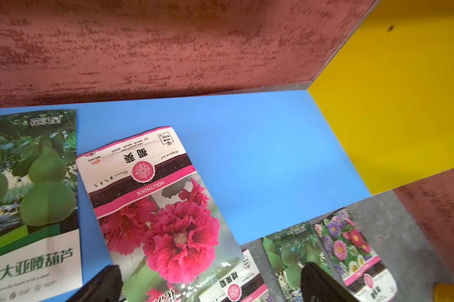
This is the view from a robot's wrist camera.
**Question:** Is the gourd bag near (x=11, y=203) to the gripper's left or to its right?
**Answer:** left

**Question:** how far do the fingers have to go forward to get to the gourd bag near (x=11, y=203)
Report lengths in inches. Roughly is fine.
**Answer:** approx. 3 in

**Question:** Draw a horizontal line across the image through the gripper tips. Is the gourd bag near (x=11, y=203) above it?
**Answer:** yes

